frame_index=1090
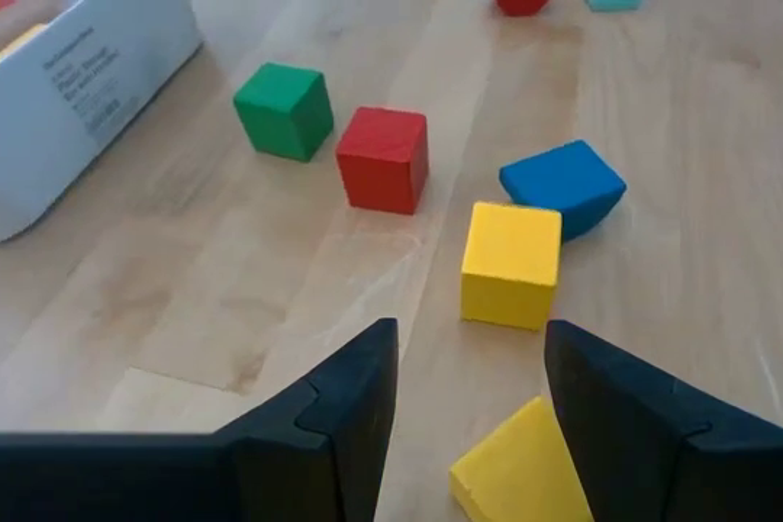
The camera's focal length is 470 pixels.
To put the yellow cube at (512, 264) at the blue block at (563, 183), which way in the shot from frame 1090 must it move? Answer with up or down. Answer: up
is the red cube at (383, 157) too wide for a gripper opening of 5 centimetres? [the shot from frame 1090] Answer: no
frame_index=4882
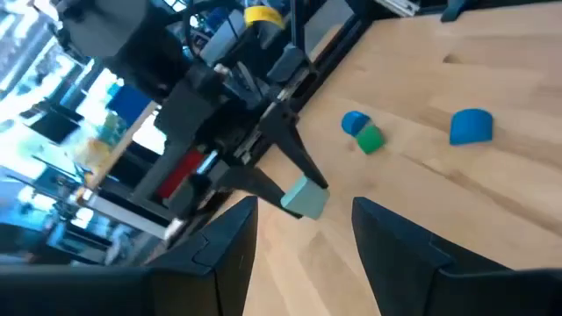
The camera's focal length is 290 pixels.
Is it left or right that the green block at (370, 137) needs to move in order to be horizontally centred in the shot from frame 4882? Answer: left
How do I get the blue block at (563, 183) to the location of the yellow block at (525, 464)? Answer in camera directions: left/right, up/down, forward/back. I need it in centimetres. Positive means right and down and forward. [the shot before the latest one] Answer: [-2.7, +7.9, -6.3]
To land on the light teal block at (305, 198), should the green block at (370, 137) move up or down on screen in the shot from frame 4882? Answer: down
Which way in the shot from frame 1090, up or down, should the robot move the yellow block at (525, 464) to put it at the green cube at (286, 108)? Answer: up
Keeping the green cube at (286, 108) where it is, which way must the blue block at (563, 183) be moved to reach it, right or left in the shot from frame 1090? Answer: left
